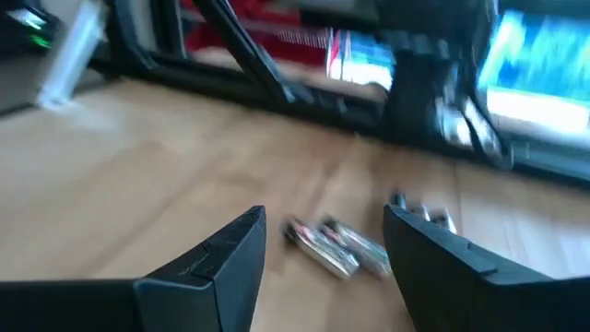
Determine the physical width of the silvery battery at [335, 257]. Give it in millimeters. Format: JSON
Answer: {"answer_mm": 15}
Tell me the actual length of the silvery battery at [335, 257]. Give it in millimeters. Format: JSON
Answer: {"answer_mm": 52}
